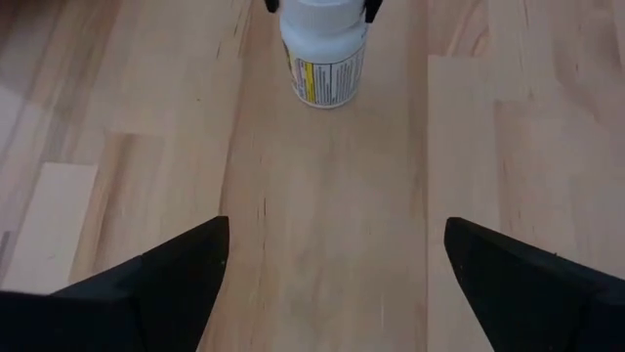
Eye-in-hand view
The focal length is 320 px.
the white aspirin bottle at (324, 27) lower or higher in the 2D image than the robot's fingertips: higher
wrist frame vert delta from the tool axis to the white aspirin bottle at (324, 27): up by 7.2cm
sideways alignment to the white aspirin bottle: left by 0.6cm
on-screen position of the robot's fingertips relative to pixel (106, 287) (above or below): above
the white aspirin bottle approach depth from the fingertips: 7.2cm
